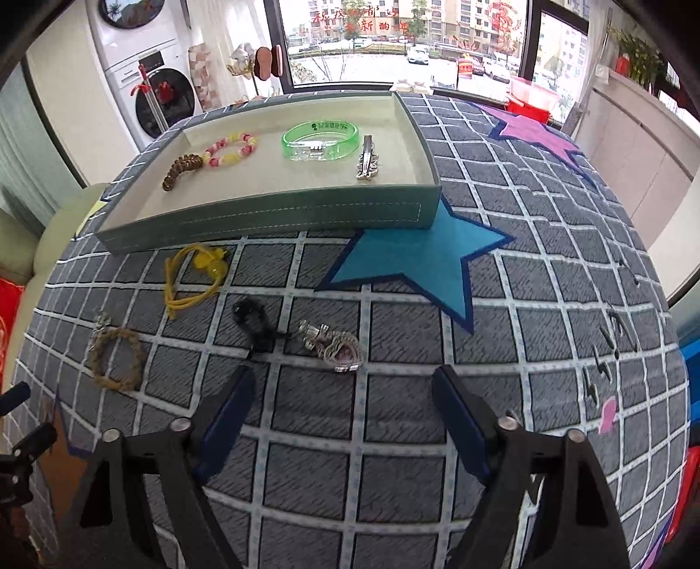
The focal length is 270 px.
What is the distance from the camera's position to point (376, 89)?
1.483 m

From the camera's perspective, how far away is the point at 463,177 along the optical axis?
7.88 inches

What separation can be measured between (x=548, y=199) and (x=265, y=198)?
0.792 ft

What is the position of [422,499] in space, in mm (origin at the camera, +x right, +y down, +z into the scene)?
(36, 89, 91)

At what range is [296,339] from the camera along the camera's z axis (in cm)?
13.7

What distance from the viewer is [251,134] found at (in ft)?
0.886

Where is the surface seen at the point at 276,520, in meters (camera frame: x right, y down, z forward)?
(-0.030, 0.102, 0.090)

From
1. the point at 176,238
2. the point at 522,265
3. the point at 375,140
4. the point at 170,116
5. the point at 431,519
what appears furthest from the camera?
the point at 170,116

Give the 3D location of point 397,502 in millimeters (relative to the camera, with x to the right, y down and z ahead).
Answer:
(24, 90, 92)

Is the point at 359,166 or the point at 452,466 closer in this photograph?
the point at 452,466

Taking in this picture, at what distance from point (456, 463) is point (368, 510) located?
0.147 ft

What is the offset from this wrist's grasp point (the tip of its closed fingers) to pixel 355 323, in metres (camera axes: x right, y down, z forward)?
(0.006, -0.024, 0.010)

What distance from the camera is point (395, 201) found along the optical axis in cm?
15.0

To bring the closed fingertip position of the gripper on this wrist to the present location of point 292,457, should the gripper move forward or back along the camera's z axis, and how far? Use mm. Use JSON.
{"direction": "back", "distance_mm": 23}

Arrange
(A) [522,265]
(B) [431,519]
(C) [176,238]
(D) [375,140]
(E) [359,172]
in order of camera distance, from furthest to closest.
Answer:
1. (D) [375,140]
2. (E) [359,172]
3. (C) [176,238]
4. (A) [522,265]
5. (B) [431,519]

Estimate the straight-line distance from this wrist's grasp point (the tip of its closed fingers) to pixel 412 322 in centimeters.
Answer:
4.3

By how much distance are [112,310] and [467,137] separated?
387mm

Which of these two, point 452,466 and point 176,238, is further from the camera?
point 176,238

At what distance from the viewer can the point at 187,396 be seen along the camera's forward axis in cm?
12.3

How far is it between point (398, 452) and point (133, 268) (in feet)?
0.774

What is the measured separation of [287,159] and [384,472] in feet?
0.832

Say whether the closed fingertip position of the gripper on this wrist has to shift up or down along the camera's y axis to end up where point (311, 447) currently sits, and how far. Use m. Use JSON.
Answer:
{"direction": "down", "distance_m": 0.031}

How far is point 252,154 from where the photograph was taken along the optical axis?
0.788 feet

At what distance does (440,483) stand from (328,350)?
8.5cm

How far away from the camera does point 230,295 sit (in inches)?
6.09

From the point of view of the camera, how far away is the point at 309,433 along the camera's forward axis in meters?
0.112

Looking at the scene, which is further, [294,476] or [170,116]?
[170,116]
